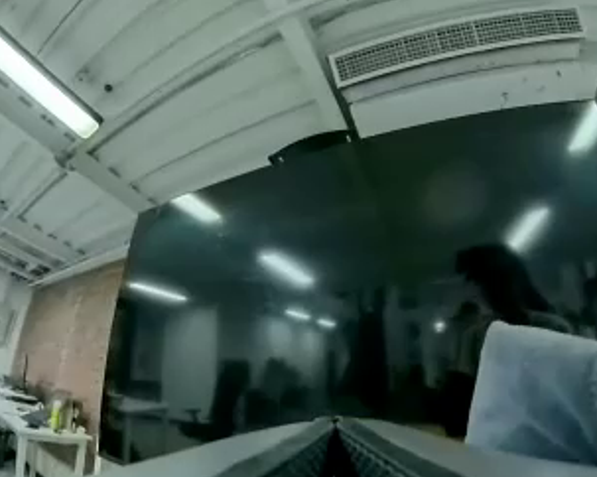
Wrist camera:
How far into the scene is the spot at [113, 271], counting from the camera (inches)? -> 119.7 inches
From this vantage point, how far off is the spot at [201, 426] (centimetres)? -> 48.6 centimetres
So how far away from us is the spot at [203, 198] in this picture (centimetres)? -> 77.1 centimetres
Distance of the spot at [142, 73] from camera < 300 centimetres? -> Yes
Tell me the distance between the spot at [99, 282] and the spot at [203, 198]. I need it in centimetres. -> 313.9 centimetres
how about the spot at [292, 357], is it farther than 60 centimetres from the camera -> No
